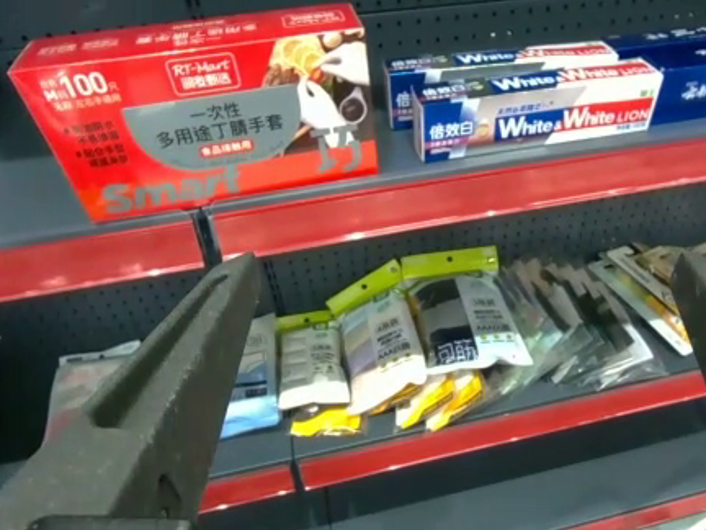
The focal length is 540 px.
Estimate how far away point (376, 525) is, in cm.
100.4
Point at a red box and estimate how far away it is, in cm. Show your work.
Location: (192, 112)
Edges: (43, 133), (370, 93)
Size in the image = sqrt((370 - 43)^2 + (133 - 93)^2) = 329 px
True size: about 22.7 cm
Depth = focal length * true size / size in the image = 540 * 22.7 / 329 = 37.3 cm
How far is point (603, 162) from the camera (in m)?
0.47
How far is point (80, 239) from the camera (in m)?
0.42
